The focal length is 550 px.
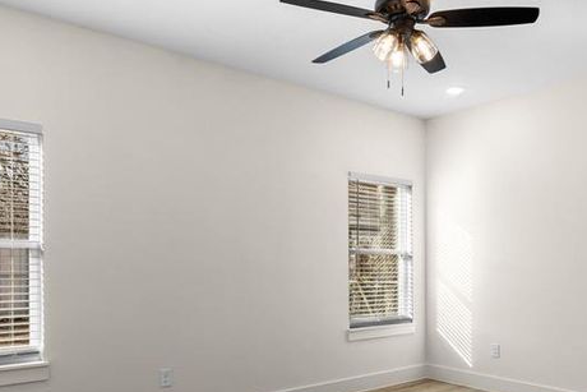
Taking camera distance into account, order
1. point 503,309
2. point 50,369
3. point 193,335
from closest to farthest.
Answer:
point 50,369 → point 193,335 → point 503,309

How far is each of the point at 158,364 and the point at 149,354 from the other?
102 millimetres

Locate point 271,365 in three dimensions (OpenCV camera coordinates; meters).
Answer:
(-0.18, 1.40, 4.40)

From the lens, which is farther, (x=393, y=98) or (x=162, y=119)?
(x=393, y=98)

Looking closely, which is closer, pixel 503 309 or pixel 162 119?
pixel 162 119

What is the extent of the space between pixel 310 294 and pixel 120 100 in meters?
2.16

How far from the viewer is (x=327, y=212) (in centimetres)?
495

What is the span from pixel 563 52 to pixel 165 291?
3356 millimetres

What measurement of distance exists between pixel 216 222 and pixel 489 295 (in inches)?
104

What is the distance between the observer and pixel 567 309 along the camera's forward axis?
439 cm

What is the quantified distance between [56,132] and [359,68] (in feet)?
7.35

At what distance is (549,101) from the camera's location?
15.5 ft

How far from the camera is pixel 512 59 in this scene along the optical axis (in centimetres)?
414

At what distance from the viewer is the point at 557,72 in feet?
14.4

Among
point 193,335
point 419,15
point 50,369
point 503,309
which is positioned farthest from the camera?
point 503,309

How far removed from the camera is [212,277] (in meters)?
4.19

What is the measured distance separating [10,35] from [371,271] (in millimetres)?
3466

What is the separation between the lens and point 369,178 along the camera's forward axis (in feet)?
17.4

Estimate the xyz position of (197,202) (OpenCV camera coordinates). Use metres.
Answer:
(-0.71, 0.06, 4.18)

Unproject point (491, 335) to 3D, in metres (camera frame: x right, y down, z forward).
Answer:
(1.86, 1.30, 4.92)

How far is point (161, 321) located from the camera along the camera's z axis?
390 centimetres

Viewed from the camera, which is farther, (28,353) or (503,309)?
(503,309)

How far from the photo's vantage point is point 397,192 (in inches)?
221
